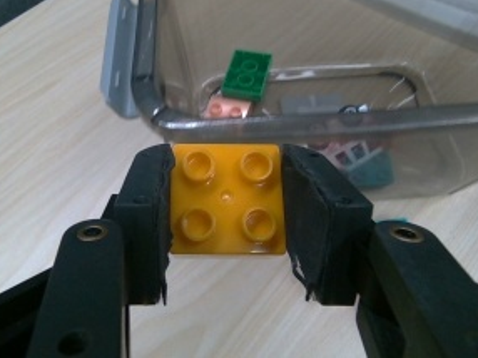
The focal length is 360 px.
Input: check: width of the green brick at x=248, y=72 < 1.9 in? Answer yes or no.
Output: yes
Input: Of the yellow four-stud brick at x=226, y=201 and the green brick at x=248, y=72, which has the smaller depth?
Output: the yellow four-stud brick
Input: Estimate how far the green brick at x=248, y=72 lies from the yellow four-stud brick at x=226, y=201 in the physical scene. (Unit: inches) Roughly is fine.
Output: 8 in
